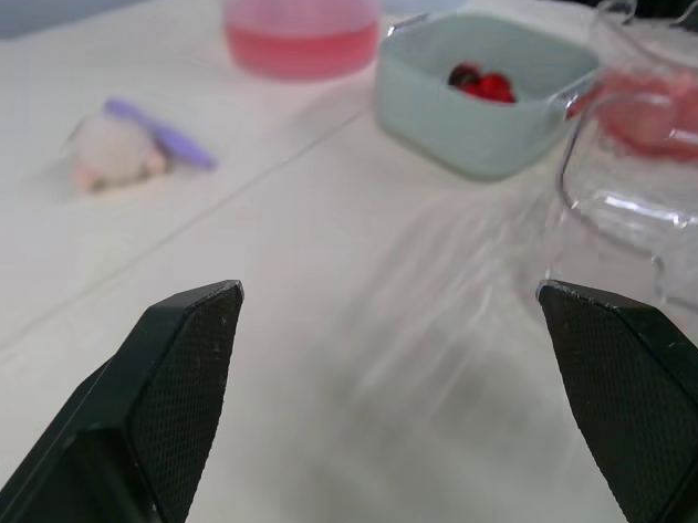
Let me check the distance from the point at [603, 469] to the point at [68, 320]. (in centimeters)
The estimated distance from the point at [68, 320] to the point at [603, 469] is 25.1 cm.

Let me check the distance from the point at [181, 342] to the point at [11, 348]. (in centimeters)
The estimated distance from the point at [11, 348] to the point at [181, 342] is 21.0 cm.

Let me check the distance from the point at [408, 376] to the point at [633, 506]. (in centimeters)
The estimated distance from the point at [633, 506] to the point at [408, 376] is 14.7 cm.

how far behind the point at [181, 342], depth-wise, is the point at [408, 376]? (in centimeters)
Behind the point at [181, 342], at a greater camera distance, sits the point at [408, 376], by 14.3 cm.

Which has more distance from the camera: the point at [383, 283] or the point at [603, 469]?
Of the point at [603, 469] and the point at [383, 283], the camera is farther from the point at [383, 283].

